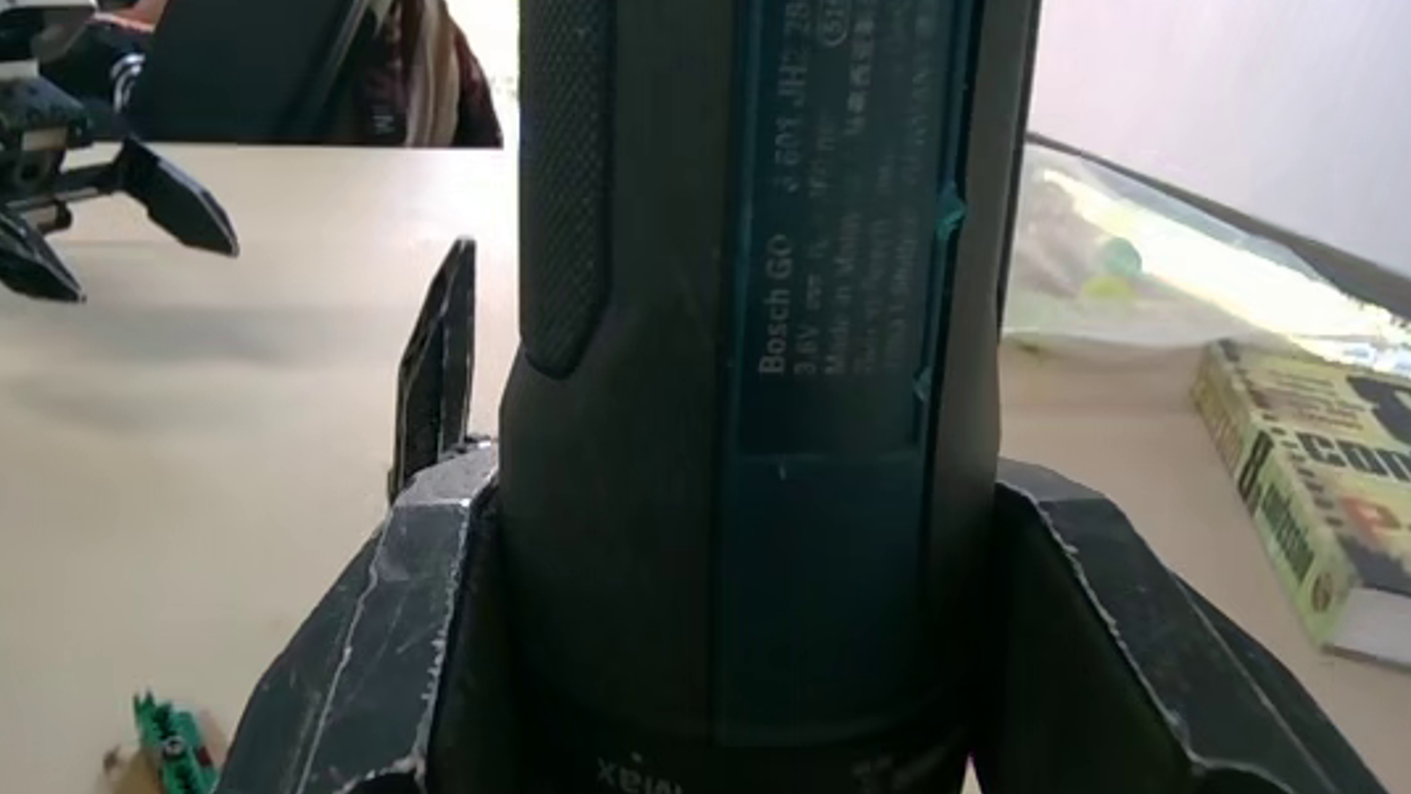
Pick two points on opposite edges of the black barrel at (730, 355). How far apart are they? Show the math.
True size ≈ 3.2 cm
Edge pixels: (517, 349), (994, 364)
Size in the image = √((994 − 517)² + (364 − 349)²) = 477 px
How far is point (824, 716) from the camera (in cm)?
7.0
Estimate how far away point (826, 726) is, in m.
0.070
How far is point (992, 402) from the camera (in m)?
0.071
